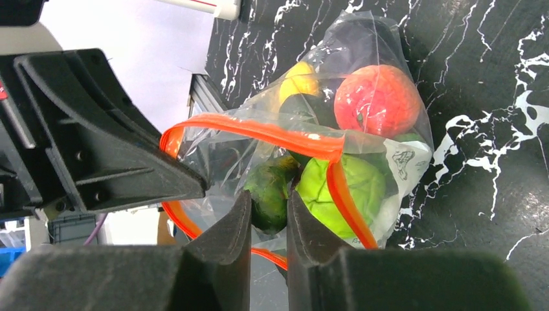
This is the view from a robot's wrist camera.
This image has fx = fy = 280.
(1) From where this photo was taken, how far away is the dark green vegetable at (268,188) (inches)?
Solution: 5.5 inches
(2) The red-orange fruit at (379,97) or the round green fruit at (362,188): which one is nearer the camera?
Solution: the round green fruit
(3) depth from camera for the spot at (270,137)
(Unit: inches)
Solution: 5.2 inches
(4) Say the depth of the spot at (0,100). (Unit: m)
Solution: 0.151 meters
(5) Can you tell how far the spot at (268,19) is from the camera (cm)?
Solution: 46.7 centimeters
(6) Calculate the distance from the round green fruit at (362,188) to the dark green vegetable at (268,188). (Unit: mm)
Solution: 57 millimeters
